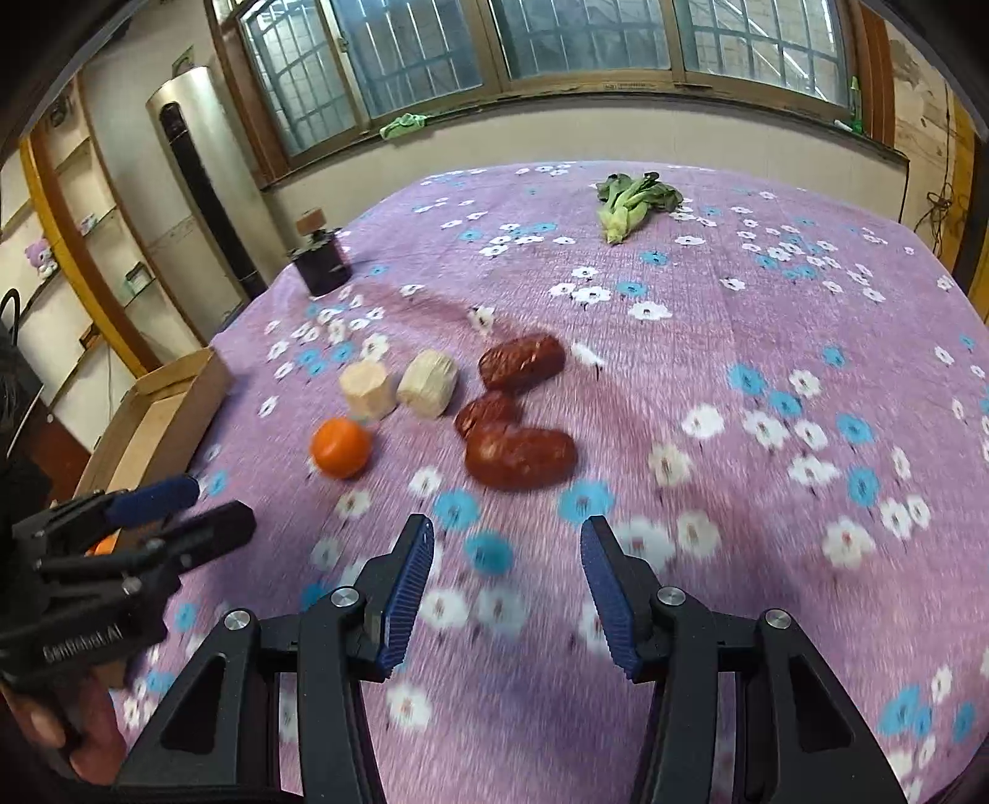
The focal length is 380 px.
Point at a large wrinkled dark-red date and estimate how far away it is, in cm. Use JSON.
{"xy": [506, 456], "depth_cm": 15.4}
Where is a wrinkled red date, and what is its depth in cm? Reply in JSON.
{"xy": [496, 406], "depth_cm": 18.1}
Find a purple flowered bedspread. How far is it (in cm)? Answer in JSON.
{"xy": [771, 394], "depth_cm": 16.7}
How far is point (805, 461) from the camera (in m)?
0.14
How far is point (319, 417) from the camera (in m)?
0.23
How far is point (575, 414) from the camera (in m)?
0.19
